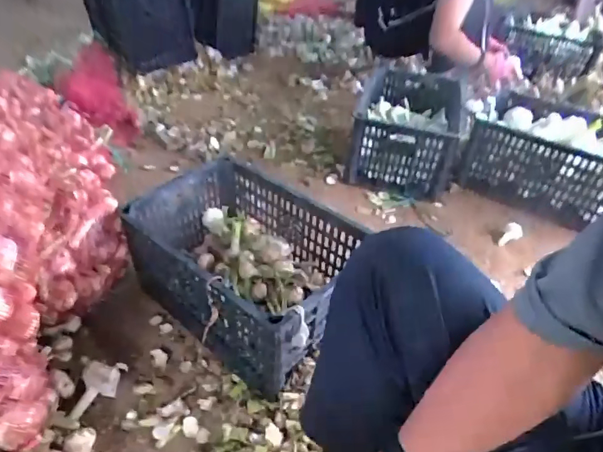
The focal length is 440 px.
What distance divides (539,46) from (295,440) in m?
2.276

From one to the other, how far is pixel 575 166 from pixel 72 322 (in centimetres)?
133.0

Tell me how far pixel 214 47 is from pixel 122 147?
0.846 metres

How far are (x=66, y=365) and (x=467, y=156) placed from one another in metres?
1.194

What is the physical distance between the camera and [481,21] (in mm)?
1917

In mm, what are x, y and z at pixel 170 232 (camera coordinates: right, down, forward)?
(-300, 15, 982)

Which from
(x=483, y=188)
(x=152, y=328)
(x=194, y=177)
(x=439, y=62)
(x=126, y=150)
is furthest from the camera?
(x=439, y=62)

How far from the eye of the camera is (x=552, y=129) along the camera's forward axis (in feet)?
4.322

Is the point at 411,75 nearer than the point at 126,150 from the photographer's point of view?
No

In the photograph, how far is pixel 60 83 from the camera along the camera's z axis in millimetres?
1994

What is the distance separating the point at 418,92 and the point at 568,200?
61.5 cm

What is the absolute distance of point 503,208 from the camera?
4.327ft

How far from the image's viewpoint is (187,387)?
83.8 cm

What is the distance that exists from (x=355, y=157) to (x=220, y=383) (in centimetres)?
79.3

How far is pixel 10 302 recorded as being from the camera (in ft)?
1.949

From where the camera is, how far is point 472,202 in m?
1.351

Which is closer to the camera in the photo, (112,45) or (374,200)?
(374,200)

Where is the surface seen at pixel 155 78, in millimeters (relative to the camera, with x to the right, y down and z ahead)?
(-622, -624, 1829)

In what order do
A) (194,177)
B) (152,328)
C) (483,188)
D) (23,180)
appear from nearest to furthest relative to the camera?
(23,180) < (152,328) < (194,177) < (483,188)

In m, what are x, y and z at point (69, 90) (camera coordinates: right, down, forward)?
(-1.076, -0.629, 1.979)

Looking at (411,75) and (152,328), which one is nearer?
(152,328)

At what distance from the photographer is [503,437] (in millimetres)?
389

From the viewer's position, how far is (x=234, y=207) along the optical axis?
3.719ft
